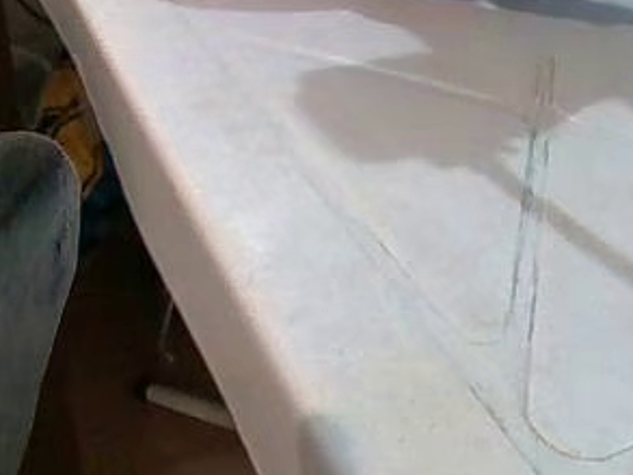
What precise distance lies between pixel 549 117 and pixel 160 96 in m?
0.11

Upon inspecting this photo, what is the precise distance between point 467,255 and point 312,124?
0.06m

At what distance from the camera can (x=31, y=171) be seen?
0.289 ft

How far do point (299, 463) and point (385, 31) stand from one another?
0.15 metres

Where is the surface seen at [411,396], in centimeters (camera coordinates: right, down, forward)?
(1.6, 2.7, 15.6)

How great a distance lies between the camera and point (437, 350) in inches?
6.50

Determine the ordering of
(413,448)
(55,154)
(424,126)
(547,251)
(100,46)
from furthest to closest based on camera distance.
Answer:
(100,46) > (424,126) > (547,251) > (413,448) > (55,154)

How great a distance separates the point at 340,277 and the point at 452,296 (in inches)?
0.90

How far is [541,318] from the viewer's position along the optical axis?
17.3 cm

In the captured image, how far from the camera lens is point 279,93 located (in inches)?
9.42

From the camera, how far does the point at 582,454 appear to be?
0.15m

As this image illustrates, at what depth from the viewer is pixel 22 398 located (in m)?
0.09

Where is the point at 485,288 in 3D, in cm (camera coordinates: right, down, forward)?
(3.4, 1.0, 17.9)

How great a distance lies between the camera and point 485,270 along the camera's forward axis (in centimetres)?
18.3

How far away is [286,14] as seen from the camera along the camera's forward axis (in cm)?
28.0

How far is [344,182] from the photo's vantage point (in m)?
0.21

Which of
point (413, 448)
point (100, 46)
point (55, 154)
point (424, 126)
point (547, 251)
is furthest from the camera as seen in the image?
point (100, 46)

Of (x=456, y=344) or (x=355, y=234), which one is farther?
(x=355, y=234)

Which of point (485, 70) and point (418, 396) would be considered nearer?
point (418, 396)

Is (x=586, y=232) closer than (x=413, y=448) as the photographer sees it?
No

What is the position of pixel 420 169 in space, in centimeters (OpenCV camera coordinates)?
(2.5, -1.7, 21.2)

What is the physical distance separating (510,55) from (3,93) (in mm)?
338

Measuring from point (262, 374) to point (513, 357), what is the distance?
48mm
